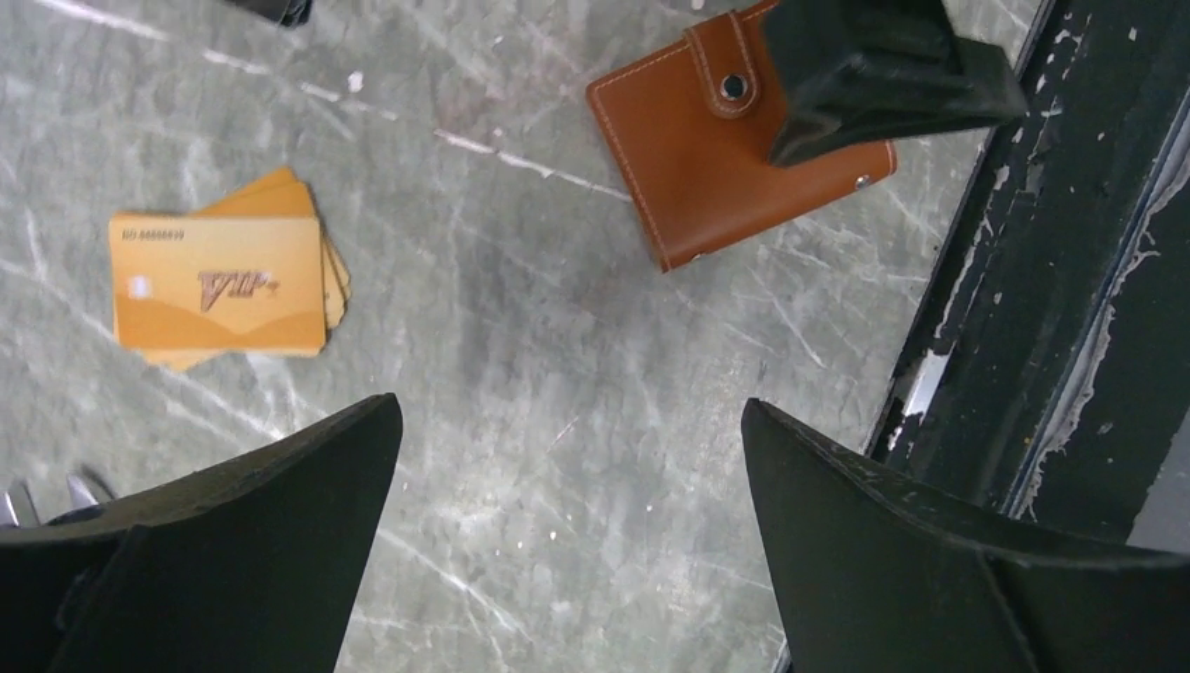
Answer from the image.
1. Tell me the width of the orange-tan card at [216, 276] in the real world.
Something like 53 mm.
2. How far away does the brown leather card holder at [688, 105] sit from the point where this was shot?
Roughly 234 mm.
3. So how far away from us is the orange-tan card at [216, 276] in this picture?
That's 248 mm.
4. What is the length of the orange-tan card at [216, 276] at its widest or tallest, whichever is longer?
Probably 87 mm.
